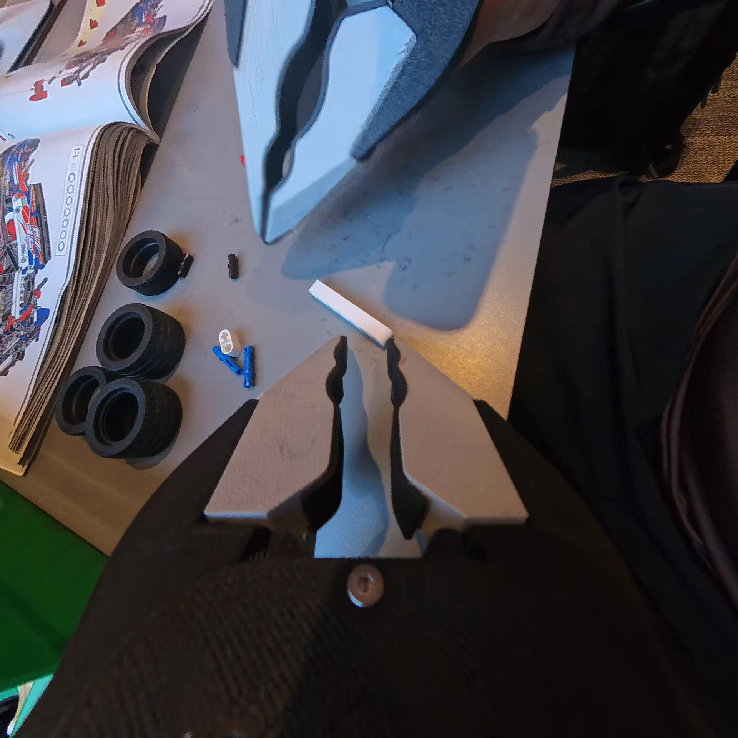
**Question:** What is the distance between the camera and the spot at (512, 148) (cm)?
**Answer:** Somewhere near 16.4 cm.

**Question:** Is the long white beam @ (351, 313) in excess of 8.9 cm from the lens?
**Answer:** Yes

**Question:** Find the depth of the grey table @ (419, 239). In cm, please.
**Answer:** Somewhere near 16.6 cm.

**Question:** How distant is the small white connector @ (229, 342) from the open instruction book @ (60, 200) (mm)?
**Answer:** That's roughly 182 mm.

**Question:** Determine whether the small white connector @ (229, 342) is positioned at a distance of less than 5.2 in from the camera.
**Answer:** No

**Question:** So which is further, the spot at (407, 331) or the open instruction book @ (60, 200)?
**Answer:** My answer is the open instruction book @ (60, 200).

